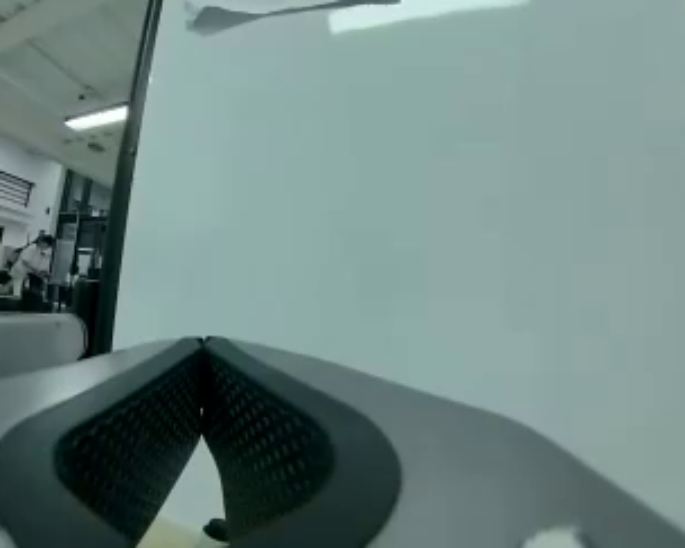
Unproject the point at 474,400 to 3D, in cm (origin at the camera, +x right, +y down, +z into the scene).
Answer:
(7.7, 7.2, 20.6)

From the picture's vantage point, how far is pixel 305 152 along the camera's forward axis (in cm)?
21.9

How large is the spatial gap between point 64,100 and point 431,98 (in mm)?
3256

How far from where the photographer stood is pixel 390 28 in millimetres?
216

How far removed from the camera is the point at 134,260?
0.741 feet

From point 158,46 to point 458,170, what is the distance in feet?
0.904

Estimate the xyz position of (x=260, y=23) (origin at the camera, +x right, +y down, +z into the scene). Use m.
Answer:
(-0.054, -0.202, 0.224)

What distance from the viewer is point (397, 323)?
0.693 feet

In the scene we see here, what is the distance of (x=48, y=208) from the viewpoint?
8.231 feet

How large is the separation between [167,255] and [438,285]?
0.179m

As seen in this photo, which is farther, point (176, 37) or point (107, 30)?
point (107, 30)

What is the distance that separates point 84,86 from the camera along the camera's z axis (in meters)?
1.900

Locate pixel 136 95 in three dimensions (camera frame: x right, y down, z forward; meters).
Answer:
(-0.175, -0.154, 0.232)

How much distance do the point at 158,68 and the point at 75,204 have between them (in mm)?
3581

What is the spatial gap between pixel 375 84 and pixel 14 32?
245.7 centimetres

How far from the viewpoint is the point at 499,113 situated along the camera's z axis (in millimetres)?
210

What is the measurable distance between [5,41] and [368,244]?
2566 mm

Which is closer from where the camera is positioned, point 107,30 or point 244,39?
point 244,39

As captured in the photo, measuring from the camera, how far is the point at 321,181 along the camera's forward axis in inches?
8.57

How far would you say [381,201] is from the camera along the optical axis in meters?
0.214
